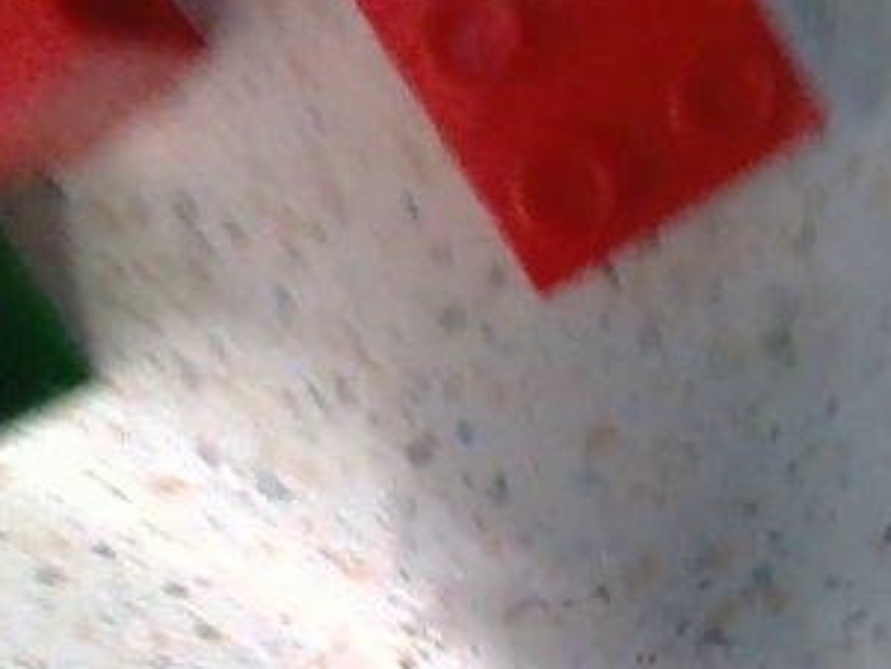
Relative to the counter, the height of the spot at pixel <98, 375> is 0.0 inches.
